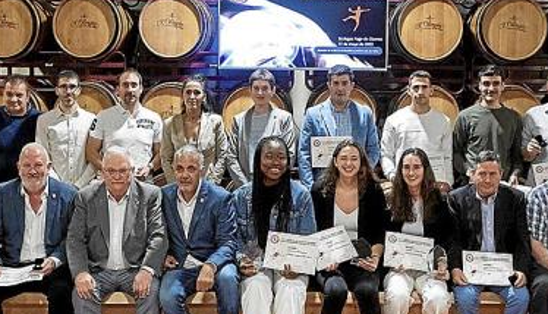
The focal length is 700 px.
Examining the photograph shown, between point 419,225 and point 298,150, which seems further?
point 298,150

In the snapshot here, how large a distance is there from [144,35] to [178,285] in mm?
2581

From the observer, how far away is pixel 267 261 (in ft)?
12.1

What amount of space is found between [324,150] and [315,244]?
1041 millimetres

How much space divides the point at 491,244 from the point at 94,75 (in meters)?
3.61

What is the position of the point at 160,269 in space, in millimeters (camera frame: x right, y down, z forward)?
(-603, 594, 3742)

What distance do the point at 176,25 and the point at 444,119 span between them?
2267mm

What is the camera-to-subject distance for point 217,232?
3.82 metres

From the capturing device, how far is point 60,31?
18.5ft

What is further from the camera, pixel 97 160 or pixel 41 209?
pixel 97 160

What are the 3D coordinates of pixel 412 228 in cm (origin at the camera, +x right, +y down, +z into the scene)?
(77, 40, 392)

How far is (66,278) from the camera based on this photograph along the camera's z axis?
3739 millimetres

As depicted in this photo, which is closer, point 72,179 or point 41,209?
point 41,209

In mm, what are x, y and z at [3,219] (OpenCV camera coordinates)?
(-1438, 330, 3745)

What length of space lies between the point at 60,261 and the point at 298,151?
1.83m

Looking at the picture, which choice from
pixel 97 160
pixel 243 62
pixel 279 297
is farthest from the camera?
pixel 243 62

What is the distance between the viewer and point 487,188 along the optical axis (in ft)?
12.7

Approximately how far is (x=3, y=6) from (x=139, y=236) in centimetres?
294

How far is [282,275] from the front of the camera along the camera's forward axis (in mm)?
3763

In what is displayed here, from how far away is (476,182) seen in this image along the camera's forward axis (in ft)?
12.8

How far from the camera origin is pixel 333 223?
12.9ft

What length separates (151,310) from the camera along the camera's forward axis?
12.1ft

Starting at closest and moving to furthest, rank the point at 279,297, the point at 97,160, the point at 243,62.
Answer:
the point at 279,297 → the point at 97,160 → the point at 243,62
